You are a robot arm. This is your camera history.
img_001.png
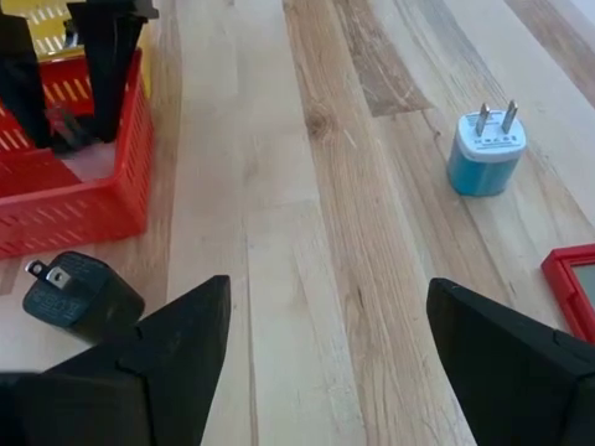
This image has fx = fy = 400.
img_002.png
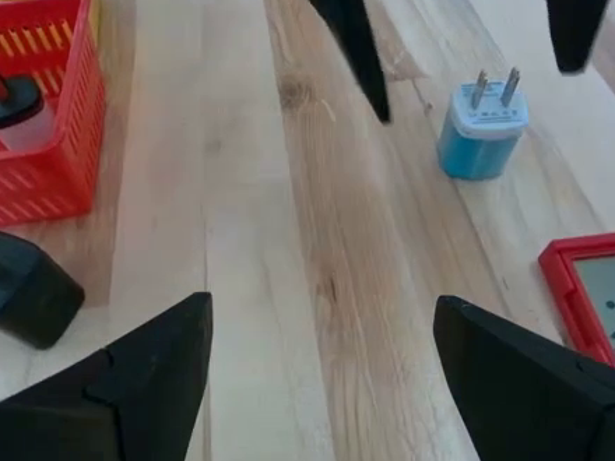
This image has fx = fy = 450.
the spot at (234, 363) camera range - 18 centimetres.
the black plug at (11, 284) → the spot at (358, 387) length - 13 centimetres.
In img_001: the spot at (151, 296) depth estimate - 21 centimetres.
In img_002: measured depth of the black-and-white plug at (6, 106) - 21 centimetres.
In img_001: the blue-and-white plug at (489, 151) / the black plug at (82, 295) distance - 20 centimetres.
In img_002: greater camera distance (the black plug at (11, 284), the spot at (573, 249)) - The spot at (573, 249).
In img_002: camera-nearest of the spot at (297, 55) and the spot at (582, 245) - The spot at (582, 245).
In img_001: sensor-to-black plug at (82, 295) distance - 17 centimetres.
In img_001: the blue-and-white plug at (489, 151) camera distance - 19 centimetres.
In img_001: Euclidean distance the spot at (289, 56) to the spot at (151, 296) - 21 centimetres.
